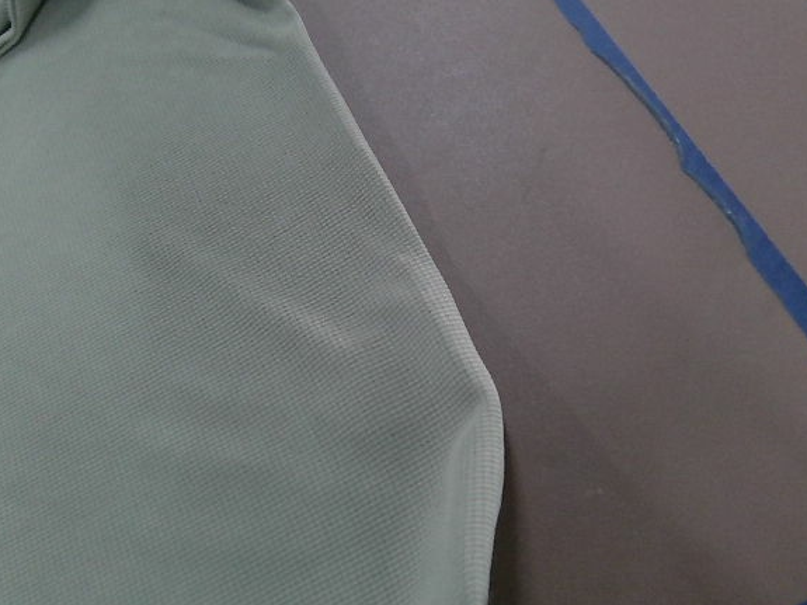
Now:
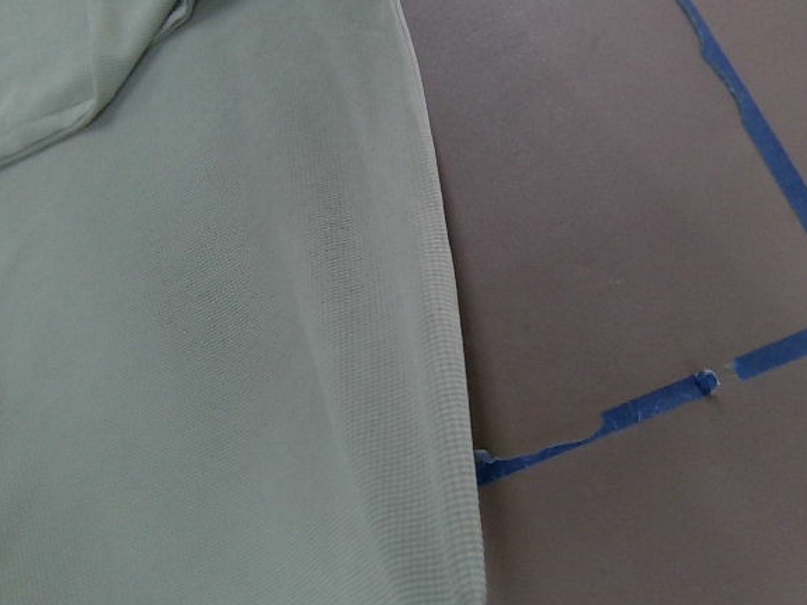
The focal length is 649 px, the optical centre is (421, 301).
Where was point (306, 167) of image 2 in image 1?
[167, 329]
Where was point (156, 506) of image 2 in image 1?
out of view
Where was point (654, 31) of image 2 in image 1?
[617, 140]
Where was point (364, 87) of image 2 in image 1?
[246, 221]
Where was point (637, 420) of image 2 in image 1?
out of view
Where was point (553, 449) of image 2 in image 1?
out of view
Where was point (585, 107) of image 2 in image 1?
[536, 240]
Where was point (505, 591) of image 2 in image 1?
out of view
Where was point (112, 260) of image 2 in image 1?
out of view
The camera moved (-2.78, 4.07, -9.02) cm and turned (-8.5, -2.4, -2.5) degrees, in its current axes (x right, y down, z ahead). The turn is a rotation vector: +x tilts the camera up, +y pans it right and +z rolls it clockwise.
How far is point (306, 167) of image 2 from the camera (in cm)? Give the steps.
Same point in image 1: (167, 329)
Lens distortion: small
Corrected for the turn = (167, 329) rotated by (8.5, 2.4, 2.5) degrees = (198, 222)
Parallax in x = 198 − 306 = -108 px
Pixels from centre = 198 − 421 = -223 px
Depth = (focal length × move right − pixels from centre × move ahead) / parallax = (649 × (-2.78) − (-223) × (-9.02)) / (-108) = (-1804.22 − 2011.46) / (-108) = -3815.68 / (-108) = 35.3 cm
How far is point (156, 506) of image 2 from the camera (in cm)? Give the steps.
Same point in image 1: out of view, so can't triangulate
Estimated depth ≈ 32.5 cm
